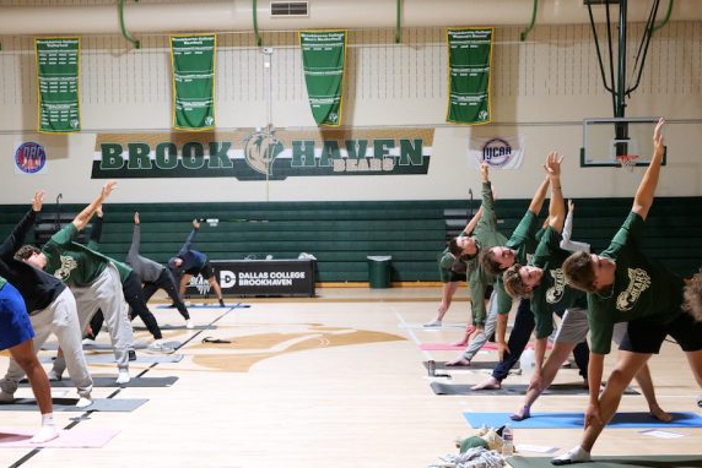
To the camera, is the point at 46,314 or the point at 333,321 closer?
the point at 46,314

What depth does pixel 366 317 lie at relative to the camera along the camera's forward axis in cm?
1547

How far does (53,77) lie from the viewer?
800 inches

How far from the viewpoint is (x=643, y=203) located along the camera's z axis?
5569 millimetres

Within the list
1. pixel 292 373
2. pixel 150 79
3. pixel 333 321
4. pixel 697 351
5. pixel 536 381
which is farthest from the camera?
pixel 150 79

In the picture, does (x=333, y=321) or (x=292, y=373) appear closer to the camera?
(x=292, y=373)

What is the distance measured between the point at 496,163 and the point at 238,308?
6.17 meters

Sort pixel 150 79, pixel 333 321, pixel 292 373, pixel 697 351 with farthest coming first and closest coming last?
1. pixel 150 79
2. pixel 333 321
3. pixel 292 373
4. pixel 697 351

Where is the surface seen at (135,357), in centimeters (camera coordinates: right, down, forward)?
(-239, 137, 1118)

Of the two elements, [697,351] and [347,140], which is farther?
[347,140]

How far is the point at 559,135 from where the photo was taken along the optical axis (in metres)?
20.4

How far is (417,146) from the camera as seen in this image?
20576mm

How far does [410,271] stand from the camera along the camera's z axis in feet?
68.1

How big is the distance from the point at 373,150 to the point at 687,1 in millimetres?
6383

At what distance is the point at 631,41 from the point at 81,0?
10776mm

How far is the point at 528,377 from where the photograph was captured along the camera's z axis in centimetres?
952

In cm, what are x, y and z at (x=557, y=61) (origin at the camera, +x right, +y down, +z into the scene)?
(396, -329, 2039)

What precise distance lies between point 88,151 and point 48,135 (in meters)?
0.87

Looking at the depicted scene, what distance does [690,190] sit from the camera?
20.4m

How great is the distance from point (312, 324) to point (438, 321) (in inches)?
71.7

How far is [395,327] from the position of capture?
46.0 ft

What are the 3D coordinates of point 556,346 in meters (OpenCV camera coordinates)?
(1.63, 0.90, 8.21)

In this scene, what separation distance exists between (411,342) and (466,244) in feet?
8.30
